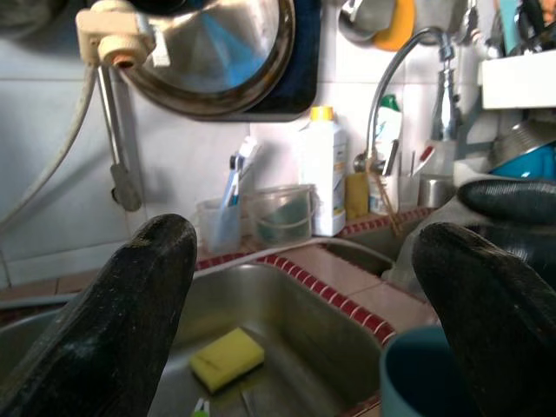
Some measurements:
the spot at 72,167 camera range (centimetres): 48.0
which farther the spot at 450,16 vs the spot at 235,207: spot at 450,16
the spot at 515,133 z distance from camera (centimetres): 77.8
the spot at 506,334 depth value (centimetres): 6.5
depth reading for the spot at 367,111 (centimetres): 72.8
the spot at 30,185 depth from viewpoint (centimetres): 46.1
